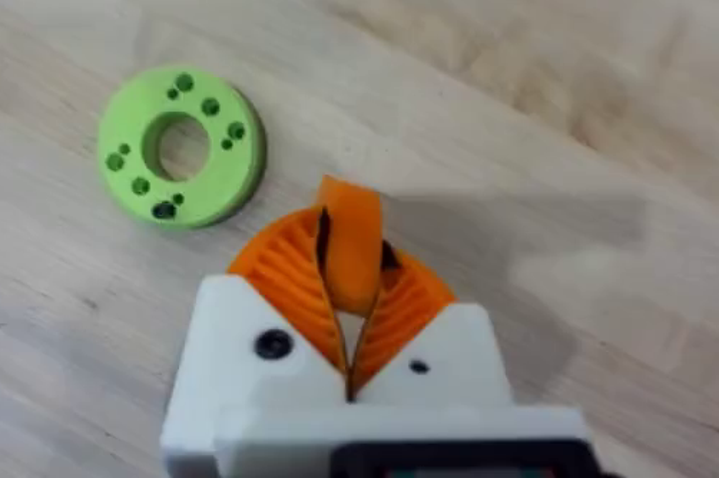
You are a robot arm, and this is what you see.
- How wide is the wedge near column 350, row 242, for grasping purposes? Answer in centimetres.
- 2.3cm
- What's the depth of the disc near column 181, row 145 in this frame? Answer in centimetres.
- 30.1cm
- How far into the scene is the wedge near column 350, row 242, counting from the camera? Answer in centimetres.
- 18.1cm
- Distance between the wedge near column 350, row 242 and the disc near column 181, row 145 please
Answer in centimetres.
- 16.1cm
